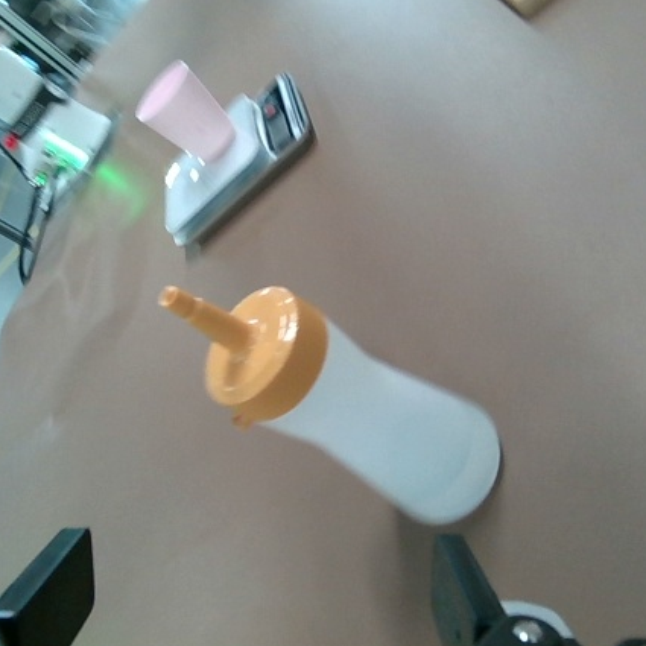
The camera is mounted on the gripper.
What lateral correction lines the TCP up with the bottle at x=291, y=374? Give it in inches. 0.2 inches to the right
What depth would a depth sensor at the camera report for the bottle at x=291, y=374? Give it in inches. 8.6 inches
Camera frame question: should the TCP go up or down to point at the bottle at x=291, y=374? up
